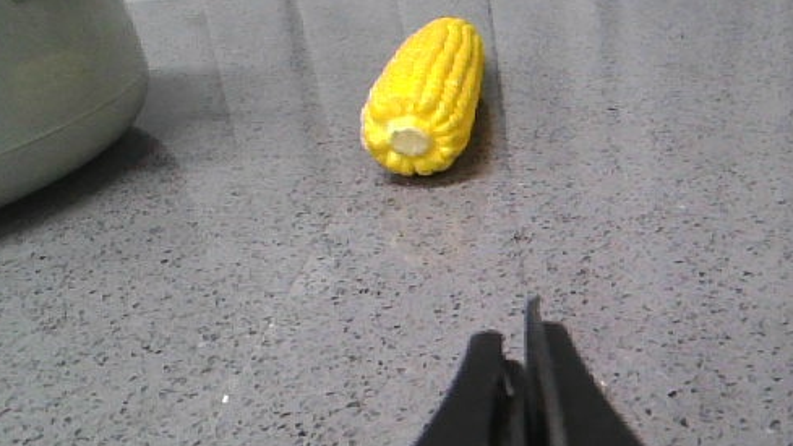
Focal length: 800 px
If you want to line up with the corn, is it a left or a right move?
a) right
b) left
b) left
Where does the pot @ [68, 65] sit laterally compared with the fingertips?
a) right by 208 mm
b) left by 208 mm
b) left by 208 mm
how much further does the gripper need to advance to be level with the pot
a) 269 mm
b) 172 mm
a) 269 mm
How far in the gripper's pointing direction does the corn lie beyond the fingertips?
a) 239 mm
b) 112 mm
a) 239 mm
